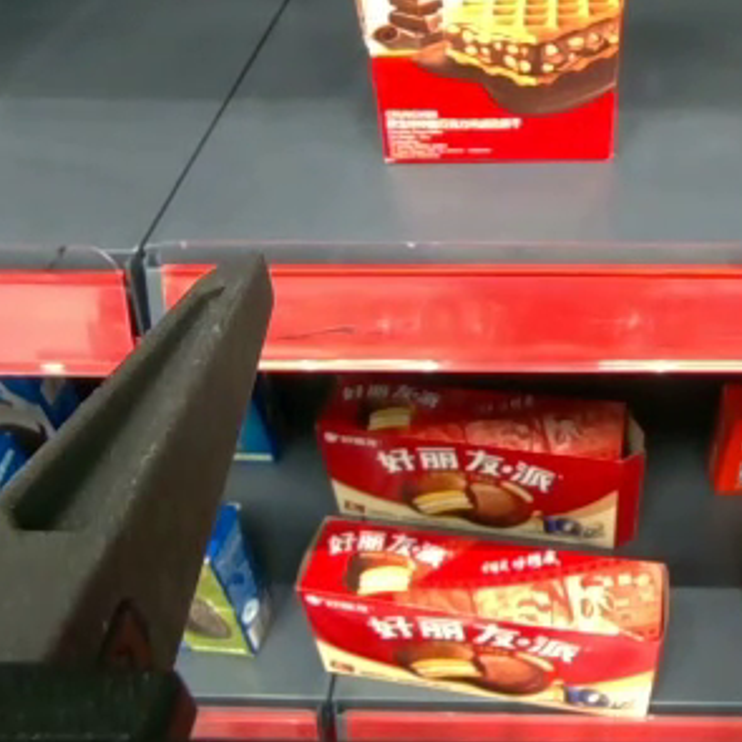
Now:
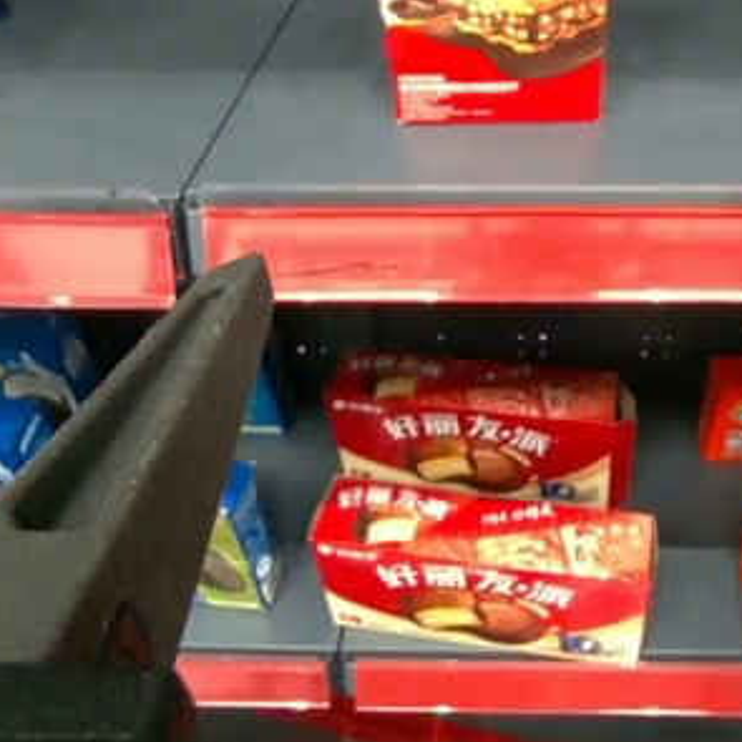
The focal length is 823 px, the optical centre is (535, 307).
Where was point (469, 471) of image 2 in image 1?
[468, 505]
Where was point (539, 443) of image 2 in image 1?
[542, 479]
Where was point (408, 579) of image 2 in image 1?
[403, 631]
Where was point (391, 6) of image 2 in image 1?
[376, 34]
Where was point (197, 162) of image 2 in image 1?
[159, 210]
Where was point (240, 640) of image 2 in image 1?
[225, 688]
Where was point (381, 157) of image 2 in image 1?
[364, 206]
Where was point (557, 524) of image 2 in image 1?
[561, 574]
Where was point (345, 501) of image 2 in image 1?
[336, 547]
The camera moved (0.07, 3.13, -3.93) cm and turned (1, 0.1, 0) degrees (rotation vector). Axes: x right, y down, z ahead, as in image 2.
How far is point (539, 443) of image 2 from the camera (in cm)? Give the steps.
Match in image 1: (542, 479)
Lens distortion: small
Without the rotation = (542, 479) rotated by (-1, -0.1, 0) degrees = (541, 494)
Parallax in y = 494 - 443 = 51 px
Pixels from centre = 494 - 307 = 187 px
Depth = (focal length * move down - pixels from centre * move ahead) / parallax = (823 * 3.13 - 187 * (-3.93)) / 51 = (2575.99 - (-734.91)) / 51 = 3310.9 / 51 = 64.9 cm
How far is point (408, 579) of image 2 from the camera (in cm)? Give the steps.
Match in image 1: (403, 631)
Lens distortion: small
Without the rotation = (403, 631) rotated by (-1, -0.1, 0) degrees = (401, 648)
Parallax in y = 648 - 579 = 69 px
Pixels from centre = 648 - 307 = 341 px
Depth = (focal length * move down - pixels from centre * move ahead) / parallax = (823 * 3.13 - 341 * (-3.93)) / 69 = (2575.99 - (-1340.13)) / 69 = 3916.12 / 69 = 56.8 cm
